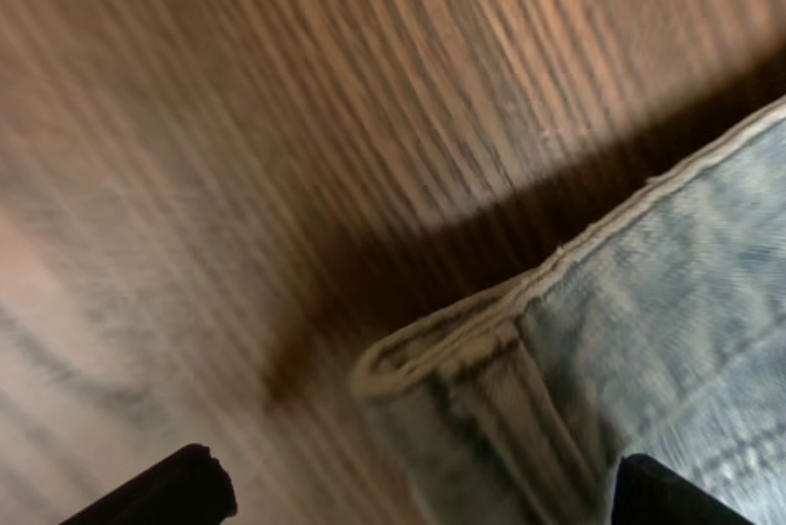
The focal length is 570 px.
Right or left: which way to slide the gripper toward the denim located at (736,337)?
Right.
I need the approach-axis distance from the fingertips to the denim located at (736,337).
2.2 cm.
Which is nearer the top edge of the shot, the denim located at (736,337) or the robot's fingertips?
The denim located at (736,337).
